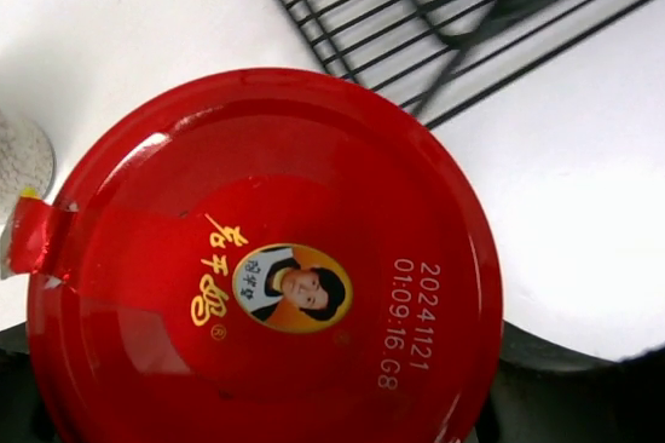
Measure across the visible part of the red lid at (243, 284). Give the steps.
Physical span ≈ 6.6 cm
Edges: (30, 284), (499, 284)
Span in pixels = 499 - 30 = 469 px
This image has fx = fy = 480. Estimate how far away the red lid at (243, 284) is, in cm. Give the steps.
Distance = focal length · physical span / span in pixels = 480 · 6.6 / 469 = 6.8 cm
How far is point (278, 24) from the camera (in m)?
0.28
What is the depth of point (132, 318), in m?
0.07
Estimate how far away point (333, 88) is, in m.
0.07
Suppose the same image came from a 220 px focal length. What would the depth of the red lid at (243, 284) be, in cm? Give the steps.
Distance = focal length · physical span / span in pixels = 220 · 6.6 / 469 = 3.1 cm
